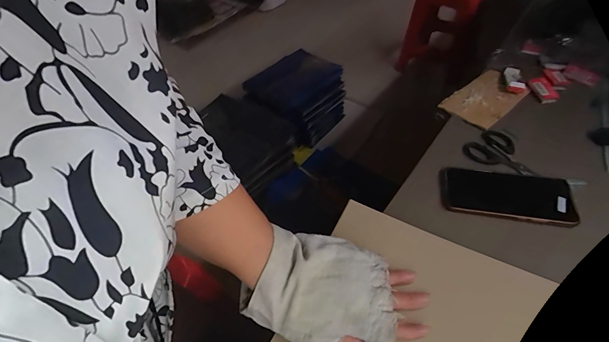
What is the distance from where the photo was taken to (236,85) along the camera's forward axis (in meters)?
1.945

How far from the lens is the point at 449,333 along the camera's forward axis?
45.2 centimetres

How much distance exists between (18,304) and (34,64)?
87 millimetres

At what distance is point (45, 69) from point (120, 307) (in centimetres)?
11.2

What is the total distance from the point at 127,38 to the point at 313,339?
288mm

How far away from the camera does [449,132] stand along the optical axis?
585 millimetres

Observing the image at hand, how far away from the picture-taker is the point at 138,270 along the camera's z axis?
16.4cm

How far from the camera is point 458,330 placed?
0.445 m

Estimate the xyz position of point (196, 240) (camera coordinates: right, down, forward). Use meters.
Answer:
(-0.100, 0.064, 0.317)

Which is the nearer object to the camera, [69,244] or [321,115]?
[69,244]

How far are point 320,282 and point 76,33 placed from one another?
0.279m

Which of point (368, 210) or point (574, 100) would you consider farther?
point (574, 100)

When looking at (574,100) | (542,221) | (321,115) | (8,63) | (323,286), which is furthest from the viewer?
(321,115)

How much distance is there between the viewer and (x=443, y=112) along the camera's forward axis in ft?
2.072

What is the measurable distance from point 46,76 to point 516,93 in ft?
2.324

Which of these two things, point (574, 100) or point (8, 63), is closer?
point (8, 63)

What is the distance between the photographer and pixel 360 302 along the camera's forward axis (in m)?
0.341

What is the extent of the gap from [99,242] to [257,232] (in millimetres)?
184

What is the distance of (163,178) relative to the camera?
0.555 feet

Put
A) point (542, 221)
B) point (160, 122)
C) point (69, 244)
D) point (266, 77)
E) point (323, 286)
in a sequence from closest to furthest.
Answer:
point (69, 244) → point (160, 122) → point (323, 286) → point (542, 221) → point (266, 77)

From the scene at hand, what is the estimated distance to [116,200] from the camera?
149 millimetres

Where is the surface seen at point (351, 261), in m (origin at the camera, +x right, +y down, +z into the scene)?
(0.050, 0.095, 0.364)

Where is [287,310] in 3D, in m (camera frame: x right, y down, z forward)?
(-0.016, 0.131, 0.324)
